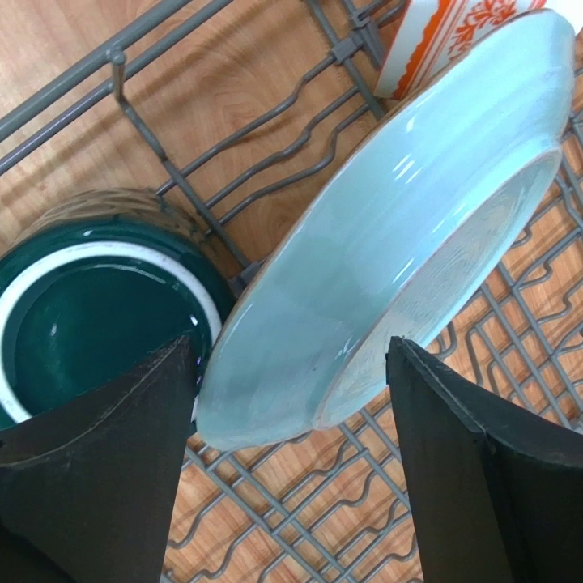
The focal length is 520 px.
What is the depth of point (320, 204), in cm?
11.9
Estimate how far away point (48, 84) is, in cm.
21.9
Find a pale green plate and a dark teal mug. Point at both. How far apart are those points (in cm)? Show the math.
Pale green plate: at (392, 219), depth ≈ 12.4 cm
Dark teal mug: at (87, 321), depth ≈ 15.6 cm
Difference across the image ≈ 8.9 cm
Depth difference = 15.6 - 12.4 = 3.2 cm
Total distance = √(difference across the image² + depth difference²) = √(8.9² + 3.2²) = 9.5 cm
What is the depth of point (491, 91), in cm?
12.7
